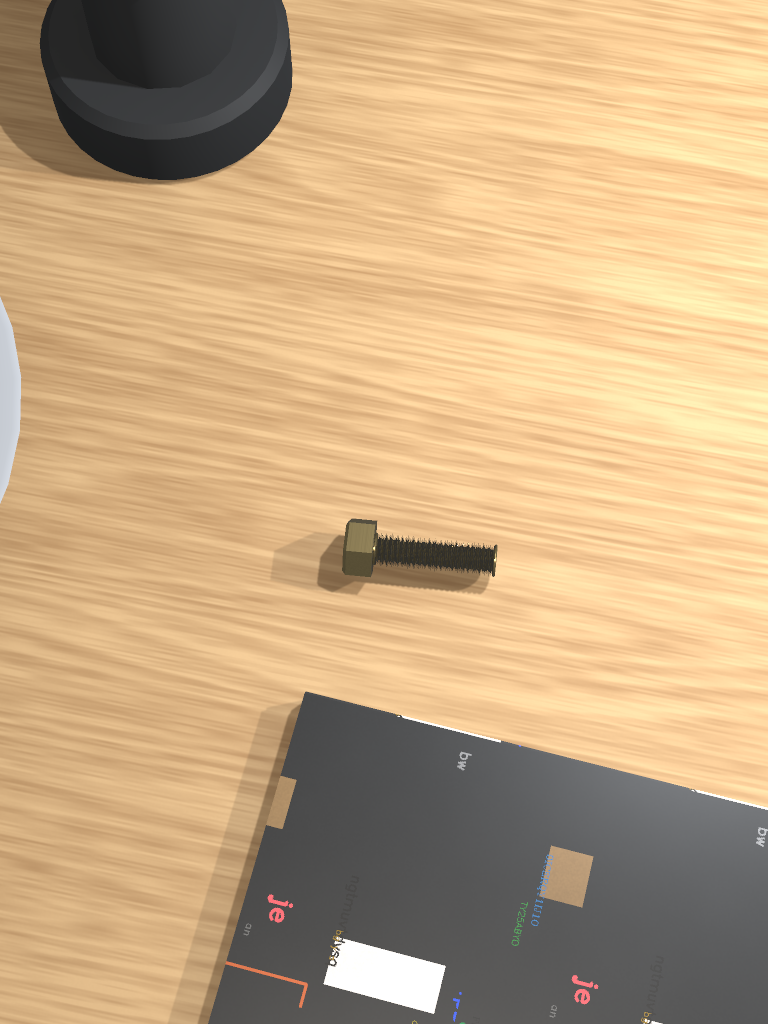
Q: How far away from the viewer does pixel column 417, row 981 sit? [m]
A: 0.571 m.
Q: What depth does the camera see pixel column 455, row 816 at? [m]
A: 0.592 m.
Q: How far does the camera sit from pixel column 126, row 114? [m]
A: 0.672 m.
